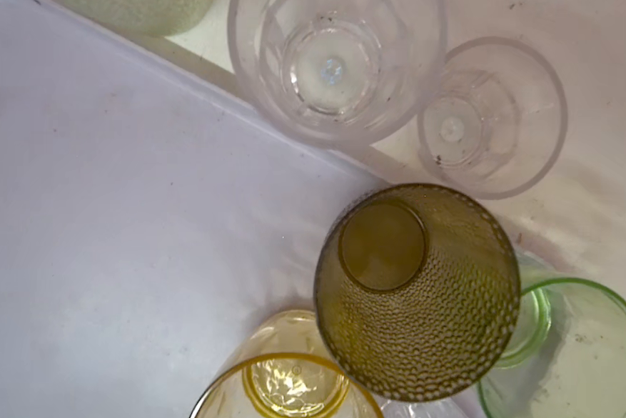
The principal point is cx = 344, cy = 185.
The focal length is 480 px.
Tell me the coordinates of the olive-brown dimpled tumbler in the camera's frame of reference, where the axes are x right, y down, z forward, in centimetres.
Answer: (3.7, 3.3, 18.0)
